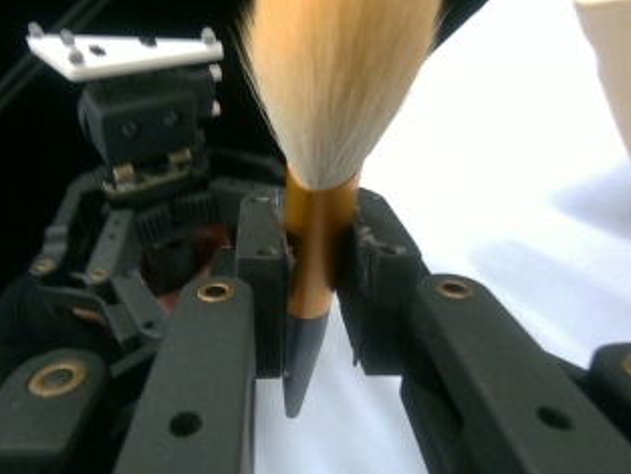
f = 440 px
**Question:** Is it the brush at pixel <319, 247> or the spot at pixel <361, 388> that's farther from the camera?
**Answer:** The spot at pixel <361, 388>

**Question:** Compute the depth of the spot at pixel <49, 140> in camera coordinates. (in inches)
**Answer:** About 32.3in

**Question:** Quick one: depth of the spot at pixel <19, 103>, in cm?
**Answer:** About 76.7cm

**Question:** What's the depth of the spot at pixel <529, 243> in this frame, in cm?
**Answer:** About 25.9cm

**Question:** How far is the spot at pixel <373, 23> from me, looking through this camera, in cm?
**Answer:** About 6.9cm

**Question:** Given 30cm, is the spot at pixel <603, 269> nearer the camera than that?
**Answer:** Yes

